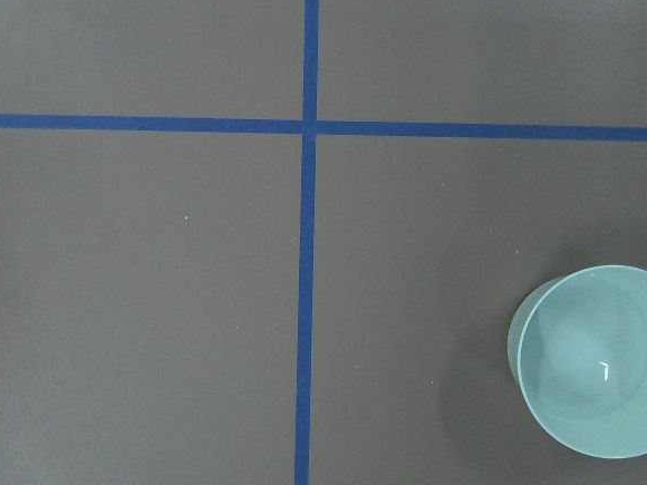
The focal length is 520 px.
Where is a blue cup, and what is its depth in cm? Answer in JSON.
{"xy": [578, 329], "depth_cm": 35.4}
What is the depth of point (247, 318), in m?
0.36
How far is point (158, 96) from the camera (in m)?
0.35
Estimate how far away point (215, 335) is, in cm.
36.2
